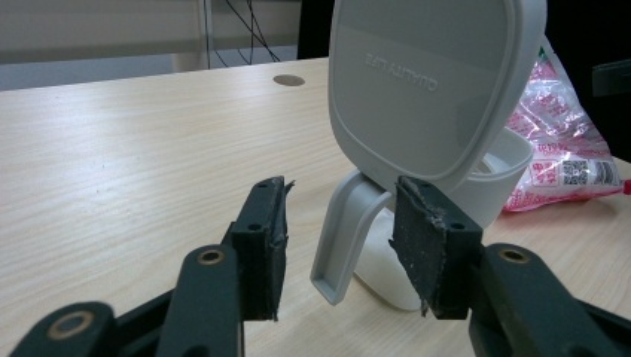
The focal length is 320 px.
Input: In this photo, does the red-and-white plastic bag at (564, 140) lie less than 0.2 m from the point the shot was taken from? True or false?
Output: false
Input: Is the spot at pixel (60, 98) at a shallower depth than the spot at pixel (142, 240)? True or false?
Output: false
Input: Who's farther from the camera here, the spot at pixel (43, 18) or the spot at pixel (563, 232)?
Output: The spot at pixel (43, 18) is more distant.
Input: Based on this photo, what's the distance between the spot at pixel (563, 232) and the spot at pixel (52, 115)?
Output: My estimate is 0.499 m.
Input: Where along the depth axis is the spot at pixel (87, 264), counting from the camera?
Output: Somewhere near 0.195 m.
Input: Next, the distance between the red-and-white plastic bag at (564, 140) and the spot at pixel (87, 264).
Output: Around 0.394 m.
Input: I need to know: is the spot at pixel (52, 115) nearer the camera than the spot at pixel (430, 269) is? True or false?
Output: false
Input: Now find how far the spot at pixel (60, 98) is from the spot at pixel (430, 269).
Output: ~0.436 m
